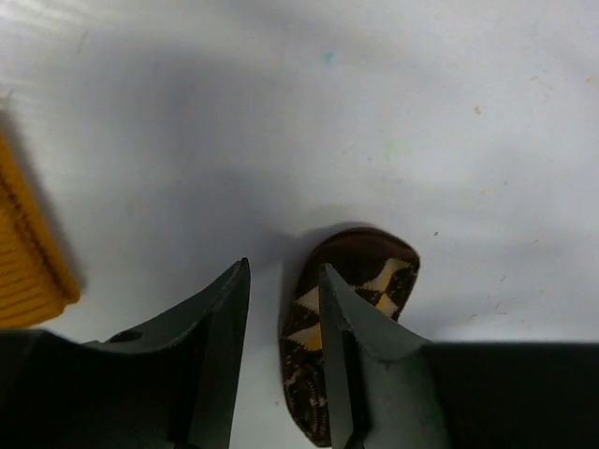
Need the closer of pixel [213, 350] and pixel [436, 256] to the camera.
pixel [213, 350]
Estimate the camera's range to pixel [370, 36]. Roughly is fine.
16 cm
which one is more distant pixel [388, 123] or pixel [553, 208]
pixel [553, 208]
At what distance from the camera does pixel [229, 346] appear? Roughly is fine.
11 cm
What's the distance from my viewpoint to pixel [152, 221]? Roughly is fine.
15 cm
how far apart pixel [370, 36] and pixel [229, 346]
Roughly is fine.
14 cm
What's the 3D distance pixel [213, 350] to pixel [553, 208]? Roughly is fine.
30 cm
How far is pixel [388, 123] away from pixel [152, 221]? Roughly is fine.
12 cm
